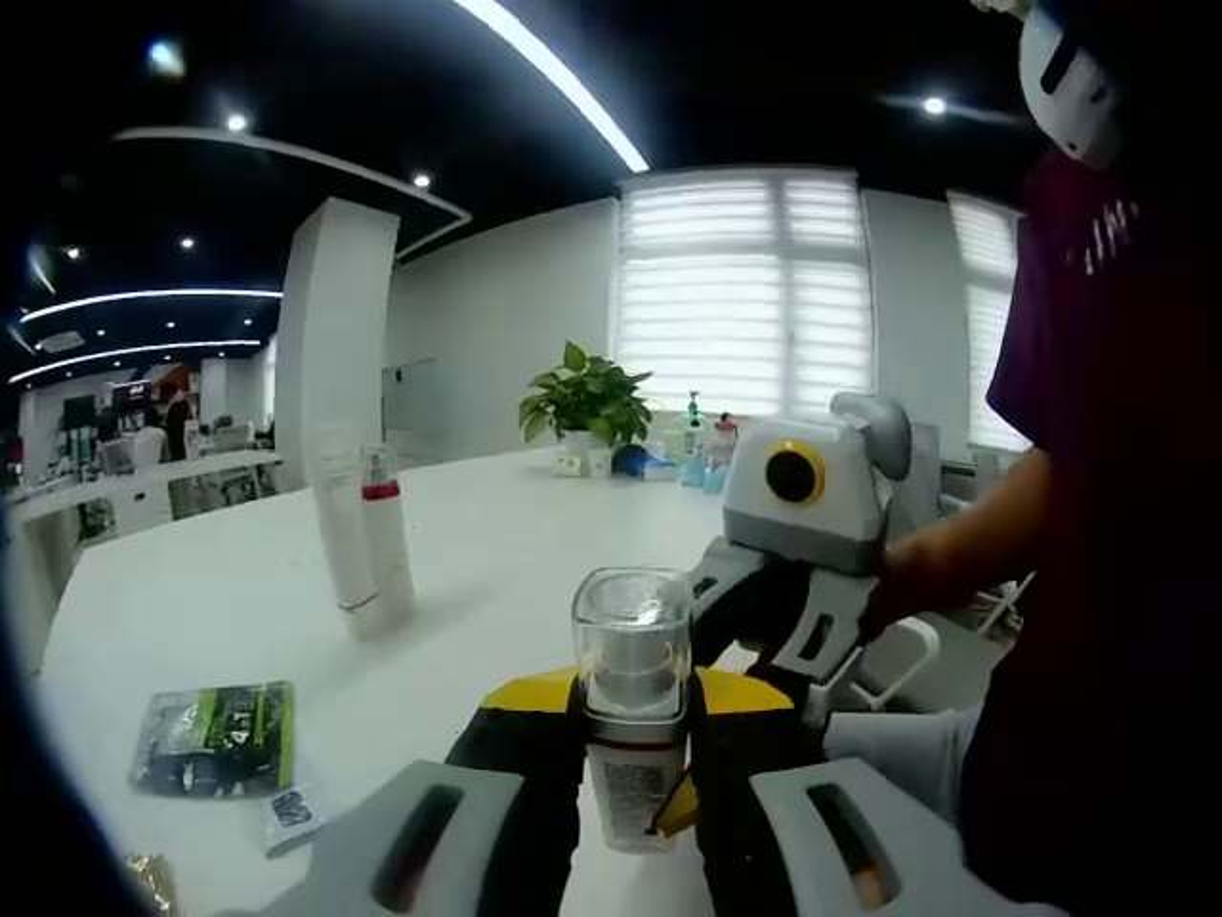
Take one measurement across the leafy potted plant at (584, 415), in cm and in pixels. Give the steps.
Actual size ≈ 27.0 cm
Edge pixels: (572, 448), (606, 360)
Size in pixels = √((606 − 572)² + (448 − 360)²) = 94 px
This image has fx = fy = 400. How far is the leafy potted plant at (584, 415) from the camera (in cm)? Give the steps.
Distance from the camera = focal length × actual size / size in pixels = 400 × 27.0 / 94 = 114.9 cm
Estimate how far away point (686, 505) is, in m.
0.81
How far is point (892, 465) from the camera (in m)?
0.15
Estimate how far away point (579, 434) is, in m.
1.09
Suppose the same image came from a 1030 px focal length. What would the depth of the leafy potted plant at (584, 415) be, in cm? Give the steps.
Distance from the camera = focal length × actual size / size in pixels = 1030 × 27.0 / 94 = 295.9 cm
